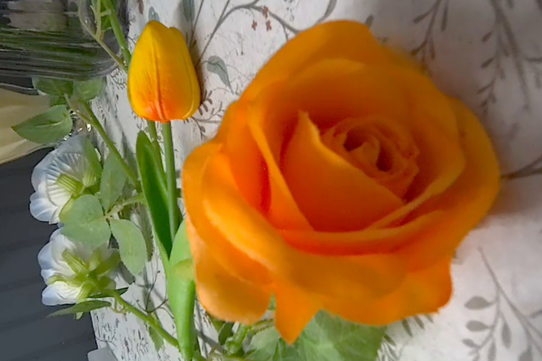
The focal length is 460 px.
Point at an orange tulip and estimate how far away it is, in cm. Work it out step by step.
Position in the image: (161, 77)
Edge pixels: (128, 75), (193, 67)
Span in pixels = sqrt((193 - 128)^2 + (75 - 67)^2) = 65 px
Physical span: about 3.2 cm
Depth = focal length * physical span / span in pixels = 460 * 3.2 / 65 = 22.6 cm
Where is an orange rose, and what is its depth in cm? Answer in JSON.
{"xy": [342, 182], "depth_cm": 9.1}
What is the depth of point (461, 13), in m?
0.109
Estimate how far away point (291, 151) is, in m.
0.096
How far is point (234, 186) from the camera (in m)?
0.095
